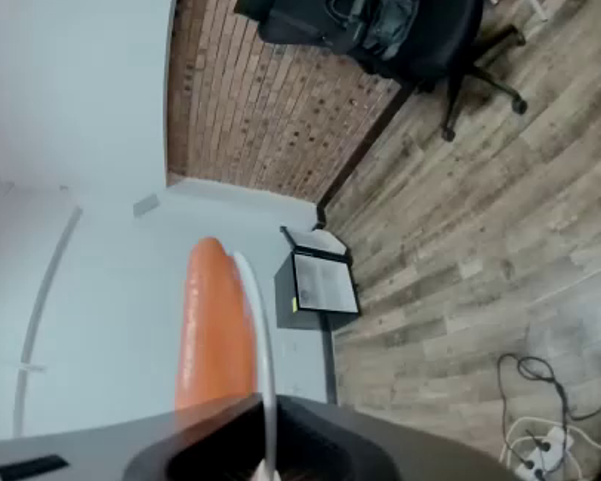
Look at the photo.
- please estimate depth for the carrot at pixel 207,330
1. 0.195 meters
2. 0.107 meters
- 2
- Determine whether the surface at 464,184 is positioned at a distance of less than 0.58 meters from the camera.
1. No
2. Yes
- 1
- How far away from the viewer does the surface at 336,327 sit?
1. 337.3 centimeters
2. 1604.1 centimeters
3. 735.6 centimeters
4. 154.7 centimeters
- 4
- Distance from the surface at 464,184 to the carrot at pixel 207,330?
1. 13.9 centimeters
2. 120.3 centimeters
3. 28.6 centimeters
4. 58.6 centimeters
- 2
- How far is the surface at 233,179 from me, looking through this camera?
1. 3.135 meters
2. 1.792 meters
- 2
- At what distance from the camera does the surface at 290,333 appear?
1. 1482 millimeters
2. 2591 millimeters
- 1
